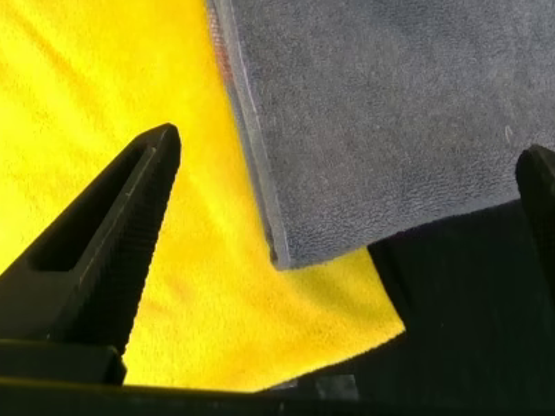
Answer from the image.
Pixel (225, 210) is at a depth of twenty-one centimetres.
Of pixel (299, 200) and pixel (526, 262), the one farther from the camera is pixel (526, 262).
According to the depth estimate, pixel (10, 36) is twenty centimetres from the camera.
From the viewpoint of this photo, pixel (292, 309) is twenty-one centimetres away.
